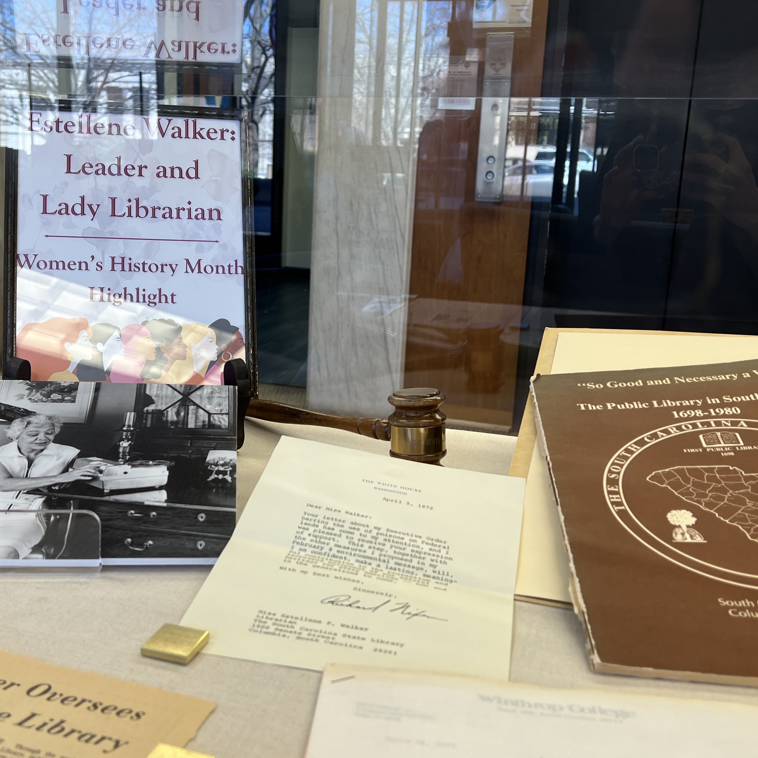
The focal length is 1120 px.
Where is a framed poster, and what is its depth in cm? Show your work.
Pixel: (129, 248)
Endpoints: (129, 381), (131, 114)
Apparent size = √((131 − 129)² + (381 − 114)²) = 267 px
Physical size ≈ 24.6 cm
Distance = focal length × physical size ÷ apparent size = 1120 × 24.6 ÷ 267 = 103.2 cm
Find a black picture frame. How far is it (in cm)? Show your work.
Pixel: (246, 234)
Endpoints: (5, 259), (254, 222)
Apparent size = √((254 − 5)² + (259 − 222)²) = 252 px
Physical size ≈ 23.1 cm
Distance = focal length × physical size ÷ apparent size = 1120 × 23.1 ÷ 252 = 102.7 cm
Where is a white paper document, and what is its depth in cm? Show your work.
Pixel: (366, 564)
Endpoints: (211, 573), (514, 558)
Apparent size = √((514 − 211)² + (573 − 558)²) = 303 px
Physical size ≈ 18.4 cm
Distance = focal length × physical size ÷ apparent size = 1120 × 18.4 ÷ 303 = 68.0 cm
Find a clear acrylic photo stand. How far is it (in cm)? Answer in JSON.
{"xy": [16, 531], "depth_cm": 69.5}
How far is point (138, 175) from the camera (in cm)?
104.2
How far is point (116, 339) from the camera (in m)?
1.01
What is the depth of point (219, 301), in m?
1.03
